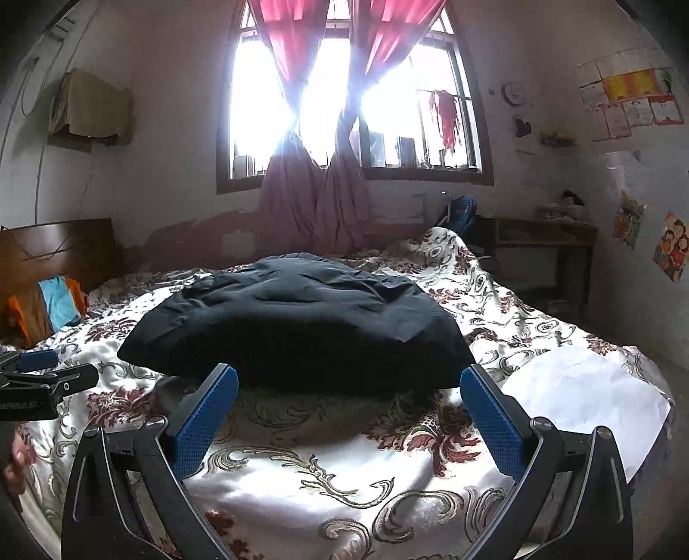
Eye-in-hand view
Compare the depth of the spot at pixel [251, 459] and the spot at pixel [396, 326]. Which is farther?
spot at pixel [396, 326]
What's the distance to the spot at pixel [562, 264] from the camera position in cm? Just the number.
173.2
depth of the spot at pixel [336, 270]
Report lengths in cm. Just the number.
41.5
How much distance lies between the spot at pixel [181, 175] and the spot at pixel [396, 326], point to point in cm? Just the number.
167.5
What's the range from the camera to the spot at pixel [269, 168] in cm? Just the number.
136.2
